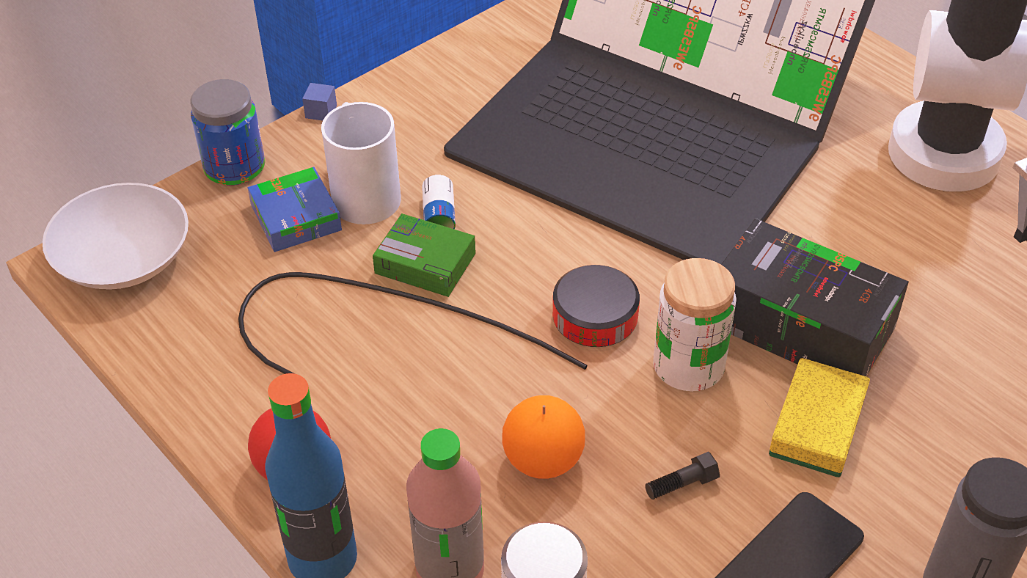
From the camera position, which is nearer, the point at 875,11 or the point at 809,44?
the point at 809,44

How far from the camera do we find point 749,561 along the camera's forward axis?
118.2cm

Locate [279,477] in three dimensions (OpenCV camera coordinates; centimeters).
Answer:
(-18.2, 14.6, 107.5)

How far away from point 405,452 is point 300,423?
0.808 ft

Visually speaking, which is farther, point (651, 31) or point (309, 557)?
point (651, 31)

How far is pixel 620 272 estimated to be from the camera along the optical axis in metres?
1.375

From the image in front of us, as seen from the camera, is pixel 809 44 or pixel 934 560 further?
pixel 809 44

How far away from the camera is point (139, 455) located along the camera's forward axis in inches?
85.05

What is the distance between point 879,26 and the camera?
2.886 metres

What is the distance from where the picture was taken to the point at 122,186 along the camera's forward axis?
146.2 centimetres

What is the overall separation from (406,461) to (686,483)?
0.833 feet

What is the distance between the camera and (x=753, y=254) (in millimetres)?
1343

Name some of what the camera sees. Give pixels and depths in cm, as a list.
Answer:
- can (596, 305): 134.5 cm
- bowl (116, 235): 145.9 cm

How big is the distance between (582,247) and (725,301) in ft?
0.818

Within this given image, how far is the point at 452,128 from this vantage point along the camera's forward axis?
157.7cm

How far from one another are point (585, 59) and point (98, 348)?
0.655 m

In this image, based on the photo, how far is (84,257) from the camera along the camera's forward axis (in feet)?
4.716

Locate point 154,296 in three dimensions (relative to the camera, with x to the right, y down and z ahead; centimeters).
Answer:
(-36.3, 0.8, 140.6)
